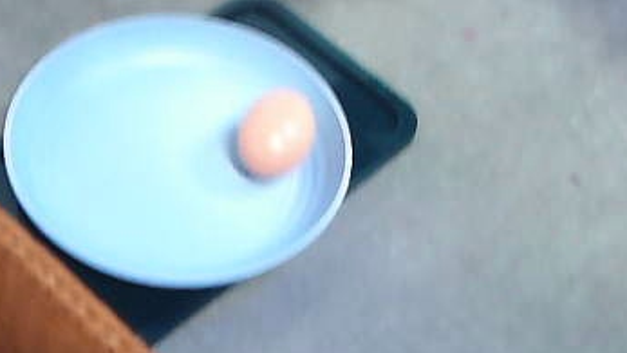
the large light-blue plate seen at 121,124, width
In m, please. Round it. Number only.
0.20

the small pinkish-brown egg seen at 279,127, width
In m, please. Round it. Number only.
0.05

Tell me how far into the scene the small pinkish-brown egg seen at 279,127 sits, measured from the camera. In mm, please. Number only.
484

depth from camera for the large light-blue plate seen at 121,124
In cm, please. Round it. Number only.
52

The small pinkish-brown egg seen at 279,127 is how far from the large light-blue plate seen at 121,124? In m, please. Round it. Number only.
0.10

